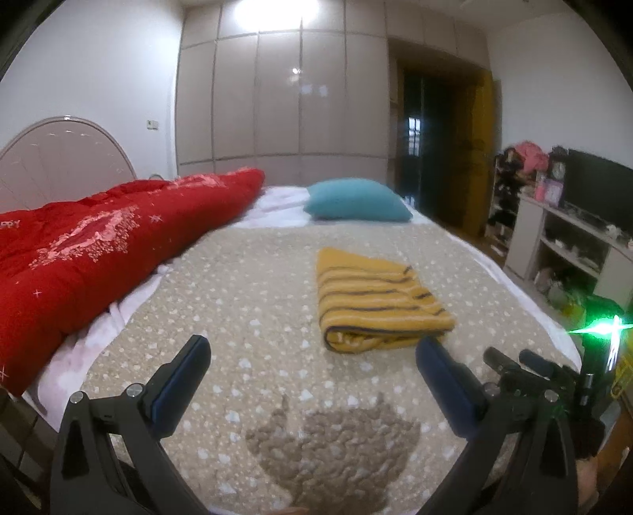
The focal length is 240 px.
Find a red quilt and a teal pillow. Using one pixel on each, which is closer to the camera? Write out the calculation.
Red quilt: pixel (106, 245), depth: about 39.8 cm
Teal pillow: pixel (337, 199), depth: about 90.2 cm
Compare the depths: 39.8 < 90.2
Closer to the camera: red quilt
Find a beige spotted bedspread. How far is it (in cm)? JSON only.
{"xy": [287, 421], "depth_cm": 23.9}
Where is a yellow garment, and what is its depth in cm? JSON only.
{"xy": [372, 303], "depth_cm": 36.0}
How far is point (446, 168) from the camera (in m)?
2.778
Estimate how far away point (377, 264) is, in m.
0.490
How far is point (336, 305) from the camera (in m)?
0.354
